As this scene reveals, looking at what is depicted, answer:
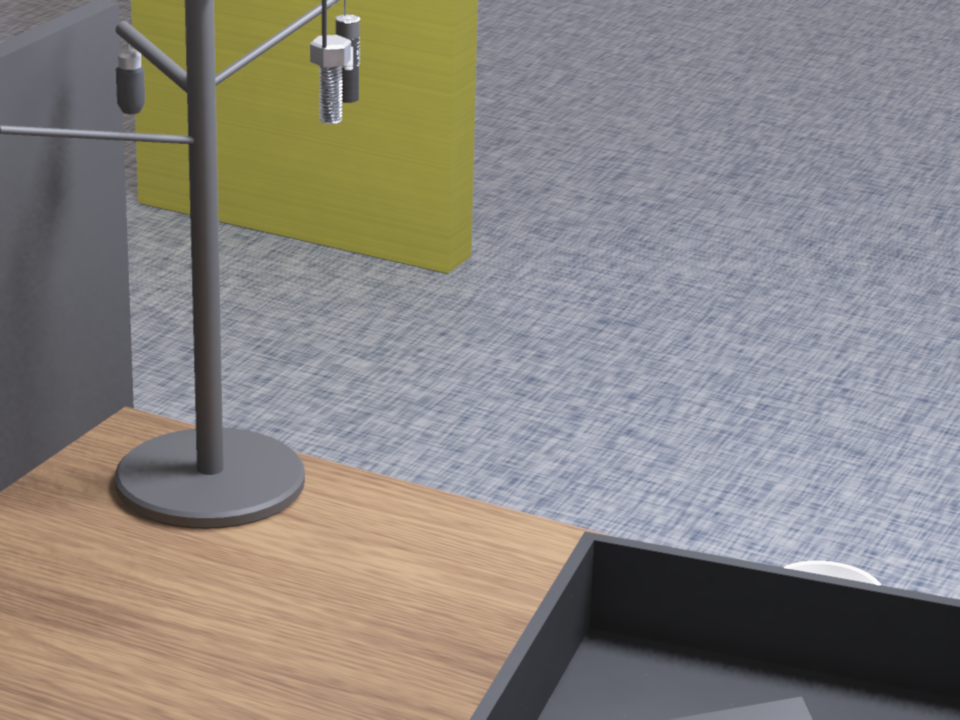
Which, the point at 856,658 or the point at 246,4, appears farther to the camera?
the point at 246,4

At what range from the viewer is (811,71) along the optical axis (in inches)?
196.74

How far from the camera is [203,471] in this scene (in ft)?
6.592

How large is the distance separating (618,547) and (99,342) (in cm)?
51.5

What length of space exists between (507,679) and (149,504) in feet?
1.415

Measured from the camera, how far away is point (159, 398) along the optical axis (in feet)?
11.972

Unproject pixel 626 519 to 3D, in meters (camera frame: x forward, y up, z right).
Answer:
(3.363, -0.208, 0.191)

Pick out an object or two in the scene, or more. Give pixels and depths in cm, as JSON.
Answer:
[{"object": "bolt", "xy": [330, 74], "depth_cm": 177.6}]

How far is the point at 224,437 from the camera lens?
2068 mm

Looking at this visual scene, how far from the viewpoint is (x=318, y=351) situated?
3.802 metres

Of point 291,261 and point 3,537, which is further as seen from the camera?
point 291,261

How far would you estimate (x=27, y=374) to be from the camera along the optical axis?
2.004 meters

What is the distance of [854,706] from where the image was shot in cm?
175.5

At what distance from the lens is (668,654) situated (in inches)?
71.23

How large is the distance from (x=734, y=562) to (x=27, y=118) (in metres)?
0.623

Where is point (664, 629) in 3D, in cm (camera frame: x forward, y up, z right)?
(181.9, -19.0, 13.0)

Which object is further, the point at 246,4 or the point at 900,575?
the point at 246,4

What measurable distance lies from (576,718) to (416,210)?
2367 millimetres
